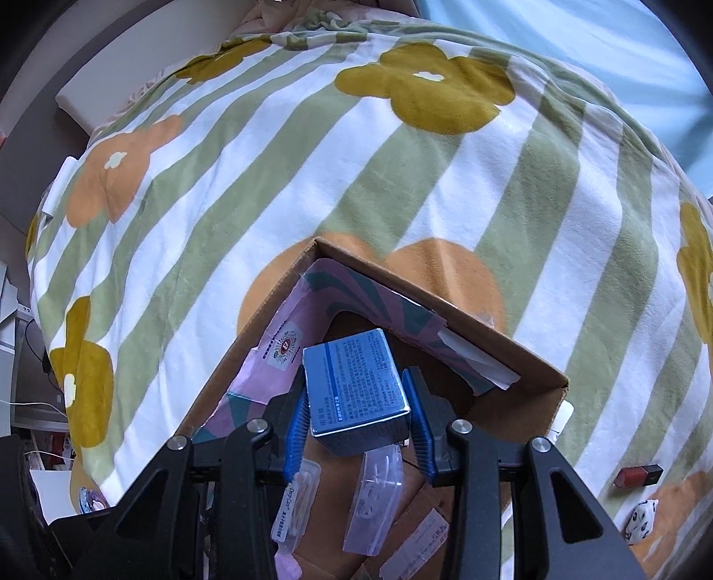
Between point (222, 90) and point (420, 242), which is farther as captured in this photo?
point (222, 90)

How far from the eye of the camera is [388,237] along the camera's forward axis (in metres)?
0.245

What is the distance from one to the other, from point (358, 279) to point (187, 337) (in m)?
0.198

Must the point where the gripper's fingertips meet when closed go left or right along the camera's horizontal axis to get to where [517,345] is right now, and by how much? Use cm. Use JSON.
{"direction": "right", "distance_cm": 8.2}

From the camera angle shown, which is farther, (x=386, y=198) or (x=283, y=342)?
(x=386, y=198)

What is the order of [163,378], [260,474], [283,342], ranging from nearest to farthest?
1. [260,474]
2. [283,342]
3. [163,378]

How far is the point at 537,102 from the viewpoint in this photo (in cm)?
25.2

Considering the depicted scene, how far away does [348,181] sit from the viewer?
0.260 metres

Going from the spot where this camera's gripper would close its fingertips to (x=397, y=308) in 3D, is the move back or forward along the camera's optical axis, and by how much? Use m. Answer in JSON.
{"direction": "forward", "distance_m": 0.032}

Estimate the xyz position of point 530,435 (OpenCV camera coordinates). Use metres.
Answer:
(0.093, 0.071, 0.113)

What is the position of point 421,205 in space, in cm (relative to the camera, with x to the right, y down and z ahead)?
(6.2, -9.5, 24.6)

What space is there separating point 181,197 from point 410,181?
11.38 inches

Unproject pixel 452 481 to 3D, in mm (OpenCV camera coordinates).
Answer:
(27, 49, 61)

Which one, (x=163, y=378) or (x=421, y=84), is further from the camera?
(x=421, y=84)

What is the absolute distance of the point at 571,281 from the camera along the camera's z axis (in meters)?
0.207

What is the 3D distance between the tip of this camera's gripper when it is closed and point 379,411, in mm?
44

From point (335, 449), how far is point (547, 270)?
0.245 m

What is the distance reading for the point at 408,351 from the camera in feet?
0.699

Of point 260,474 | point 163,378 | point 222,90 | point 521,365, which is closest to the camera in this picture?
point 260,474

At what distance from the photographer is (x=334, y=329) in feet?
0.747

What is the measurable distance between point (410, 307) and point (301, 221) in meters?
0.164

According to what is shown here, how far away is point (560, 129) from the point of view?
0.803 feet

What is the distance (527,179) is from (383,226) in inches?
6.59

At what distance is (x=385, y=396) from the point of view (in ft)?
0.293

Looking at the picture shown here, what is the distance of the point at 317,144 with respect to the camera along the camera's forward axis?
0.897 feet

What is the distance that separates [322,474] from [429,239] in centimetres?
22.6

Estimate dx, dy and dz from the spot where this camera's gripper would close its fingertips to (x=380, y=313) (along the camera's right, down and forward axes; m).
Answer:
(0.016, -0.030, 0.060)
